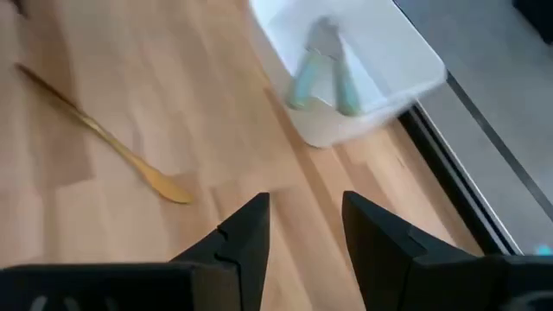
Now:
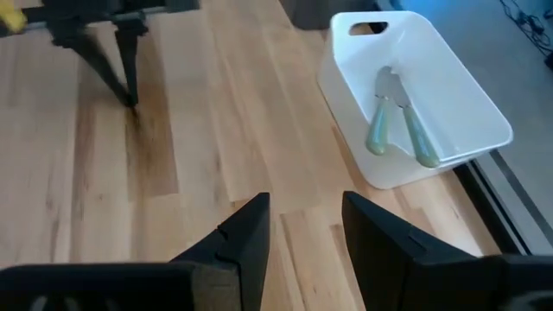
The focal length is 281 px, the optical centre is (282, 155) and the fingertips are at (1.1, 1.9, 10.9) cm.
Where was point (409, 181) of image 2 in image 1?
[350, 138]
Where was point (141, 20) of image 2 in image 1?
out of view
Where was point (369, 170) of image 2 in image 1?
[306, 131]
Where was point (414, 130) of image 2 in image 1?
[341, 84]
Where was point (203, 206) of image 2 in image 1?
[124, 189]
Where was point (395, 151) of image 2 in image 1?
[317, 105]
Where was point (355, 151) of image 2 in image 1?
[289, 112]
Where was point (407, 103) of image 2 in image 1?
[339, 53]
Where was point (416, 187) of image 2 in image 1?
[359, 143]
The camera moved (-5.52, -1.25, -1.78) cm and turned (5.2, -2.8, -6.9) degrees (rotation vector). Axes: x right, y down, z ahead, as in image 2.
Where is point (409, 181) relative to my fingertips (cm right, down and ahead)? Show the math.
In image 1: (350, 138)
Lens distortion: small
Without the rotation = (350, 138) rotated by (-5.2, 2.8, 6.9) degrees = (365, 173)
Shift in x = 365 - 409 = -44 px
Pixels from centre = 365 - 282 = 83 px
Depth = (focal length * move right - pixels from centre * move ahead) / shift = (281 * (-5.52) - 83 * (-1.78)) / (-44) = (-1551.12 - (-147.74)) / (-44) = -1403.38 / (-44) = 31.9 cm
Right of the camera = (x - centre x) * depth / focal length = (409 - 282) * 31.9 / 281 = 14.4 cm
Down from the camera = (y - centre y) * depth / focal length = (181 - 155) * 31.9 / 281 = 3.0 cm
From the fingertips = (right, down, depth) - fingertips = (14.4, 3.0, 31.9) - (1.1, 1.9, 10.9) = (13.3, 1.1, 21.0) cm
Between the fingers? no
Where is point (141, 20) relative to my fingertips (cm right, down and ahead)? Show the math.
In image 1: out of view, so can't triangulate
Depth: about 26.0 cm
Right of the camera: about -13.3 cm
Down from the camera: about -12.7 cm
From the fingertips = (right, down, depth) - fingertips = (-13.3, -12.7, 26.0) - (1.1, 1.9, 10.9) = (-14.4, -14.6, 15.1) cm
Between the fingers? no
